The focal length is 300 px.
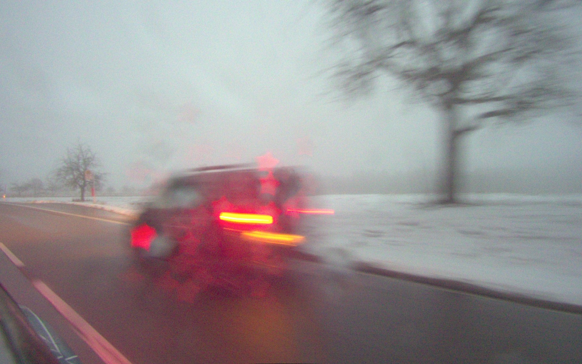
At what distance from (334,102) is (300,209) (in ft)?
6.00

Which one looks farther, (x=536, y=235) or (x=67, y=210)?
(x=67, y=210)

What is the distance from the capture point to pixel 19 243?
905 cm

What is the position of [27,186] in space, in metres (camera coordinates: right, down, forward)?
(-2.16, 0.05, 2.53)

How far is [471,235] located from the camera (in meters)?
7.32

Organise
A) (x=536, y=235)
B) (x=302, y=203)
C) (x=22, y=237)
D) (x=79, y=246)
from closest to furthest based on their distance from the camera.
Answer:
(x=302, y=203)
(x=536, y=235)
(x=79, y=246)
(x=22, y=237)

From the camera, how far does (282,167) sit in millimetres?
3684

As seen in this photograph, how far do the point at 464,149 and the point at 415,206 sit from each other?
216 centimetres

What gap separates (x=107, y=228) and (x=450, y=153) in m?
12.8

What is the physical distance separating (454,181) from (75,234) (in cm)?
1242

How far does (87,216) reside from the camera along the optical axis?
57.9 feet

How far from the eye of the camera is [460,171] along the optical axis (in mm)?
8873

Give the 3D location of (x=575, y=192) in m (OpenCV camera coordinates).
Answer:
(8.72, 0.34, 9.11)

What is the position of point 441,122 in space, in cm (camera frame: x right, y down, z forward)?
(479, -175, 932)

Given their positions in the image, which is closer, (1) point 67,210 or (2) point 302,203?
(2) point 302,203

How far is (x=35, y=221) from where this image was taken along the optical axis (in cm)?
1593

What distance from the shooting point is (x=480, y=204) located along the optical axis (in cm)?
878

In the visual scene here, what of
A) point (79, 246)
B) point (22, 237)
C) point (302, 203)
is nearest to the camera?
point (302, 203)

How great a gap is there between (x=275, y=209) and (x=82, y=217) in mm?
18474

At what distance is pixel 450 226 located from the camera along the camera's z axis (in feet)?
25.6

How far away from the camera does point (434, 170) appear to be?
1018 centimetres

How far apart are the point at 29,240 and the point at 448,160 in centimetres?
1324

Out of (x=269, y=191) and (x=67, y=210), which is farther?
(x=67, y=210)
